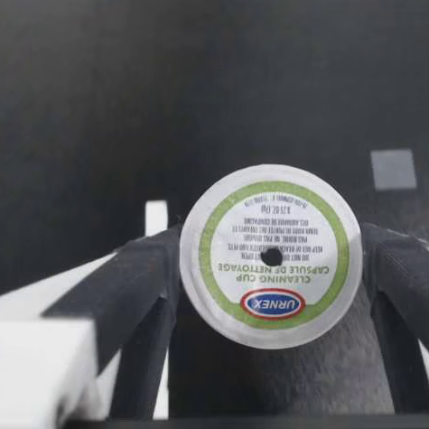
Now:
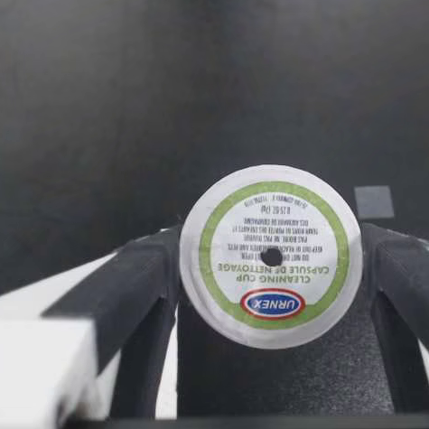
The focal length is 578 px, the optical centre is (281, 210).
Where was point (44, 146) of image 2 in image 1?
[8, 103]
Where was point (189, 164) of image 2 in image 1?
[178, 125]
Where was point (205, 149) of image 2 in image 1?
[197, 106]
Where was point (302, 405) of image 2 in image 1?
[309, 408]
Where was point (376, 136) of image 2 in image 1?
[397, 90]
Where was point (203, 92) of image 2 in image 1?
[194, 35]
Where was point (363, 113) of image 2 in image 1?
[383, 61]
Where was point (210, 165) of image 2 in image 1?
[203, 126]
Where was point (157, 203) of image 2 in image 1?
[142, 172]
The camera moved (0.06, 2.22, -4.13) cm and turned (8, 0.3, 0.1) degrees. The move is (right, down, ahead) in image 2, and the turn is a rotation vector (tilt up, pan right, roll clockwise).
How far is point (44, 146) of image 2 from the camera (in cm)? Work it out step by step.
Same point in image 1: (8, 103)
Lens distortion: small
Corrected for the turn = (8, 103) rotated by (-8, -0.3, -0.1) degrees = (9, 185)
Parallax in y = 185 - 146 = 39 px
Pixels from centre = 185 - 210 = -25 px
Depth = (focal length · move down - pixels from centre · move ahead) / parallax = (578 · 2.22 - (-25) · (-4.13)) / 39 = (1283.16 - 103.25) / 39 = 1179.91 / 39 = 30.3 cm
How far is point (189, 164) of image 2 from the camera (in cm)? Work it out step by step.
Same point in image 1: (178, 125)
Lens distortion: small
Corrected for the turn = (178, 125) rotated by (-8, -0.3, -0.1) degrees = (176, 206)
Parallax in y = 206 - 164 = 42 px
Pixels from centre = 206 - 210 = -4 px
Depth = (focal length · move down - pixels from centre · move ahead) / parallax = (578 · 2.22 - (-4) · (-4.13)) / 42 = (1283.16 - 16.52) / 42 = 1266.64 / 42 = 30.2 cm
